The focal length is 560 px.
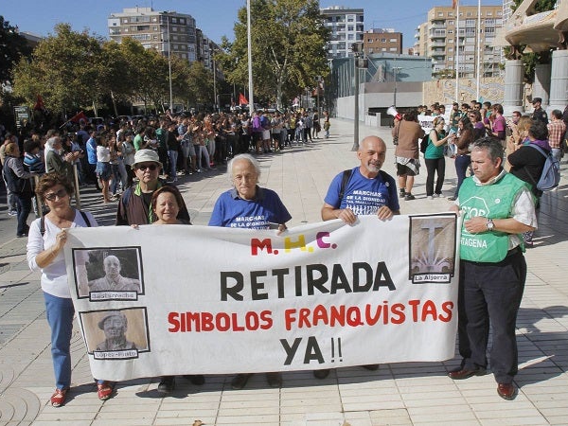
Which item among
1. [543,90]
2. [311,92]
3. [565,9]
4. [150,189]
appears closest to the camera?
[150,189]

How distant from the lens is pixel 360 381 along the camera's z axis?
4333 millimetres

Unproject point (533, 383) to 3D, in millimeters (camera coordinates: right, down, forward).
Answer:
(1892, 1296, 4178)

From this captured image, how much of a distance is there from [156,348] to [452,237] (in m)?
2.32

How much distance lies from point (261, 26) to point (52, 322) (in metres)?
54.6

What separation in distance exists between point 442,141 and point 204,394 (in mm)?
8227

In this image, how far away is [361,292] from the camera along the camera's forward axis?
4103 millimetres

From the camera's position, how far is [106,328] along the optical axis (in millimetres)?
4046

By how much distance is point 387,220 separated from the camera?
409 cm

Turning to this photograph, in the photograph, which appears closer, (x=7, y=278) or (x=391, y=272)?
(x=391, y=272)

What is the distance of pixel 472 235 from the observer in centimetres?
397

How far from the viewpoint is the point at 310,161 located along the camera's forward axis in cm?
2050

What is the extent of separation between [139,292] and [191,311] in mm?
397

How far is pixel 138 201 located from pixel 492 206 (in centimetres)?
272

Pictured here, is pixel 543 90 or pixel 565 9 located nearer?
pixel 565 9

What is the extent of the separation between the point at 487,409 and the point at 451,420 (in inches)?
12.2

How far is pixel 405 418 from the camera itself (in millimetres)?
3766

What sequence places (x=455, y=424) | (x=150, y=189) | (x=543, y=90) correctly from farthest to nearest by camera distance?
1. (x=543, y=90)
2. (x=150, y=189)
3. (x=455, y=424)

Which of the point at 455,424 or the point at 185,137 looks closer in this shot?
the point at 455,424

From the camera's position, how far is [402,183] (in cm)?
1196

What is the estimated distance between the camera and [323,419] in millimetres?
3783

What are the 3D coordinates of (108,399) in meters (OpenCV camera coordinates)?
(-1.32, 1.39, 4.19)

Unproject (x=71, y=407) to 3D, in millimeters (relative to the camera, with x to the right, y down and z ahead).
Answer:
(-1553, 1422, 4094)
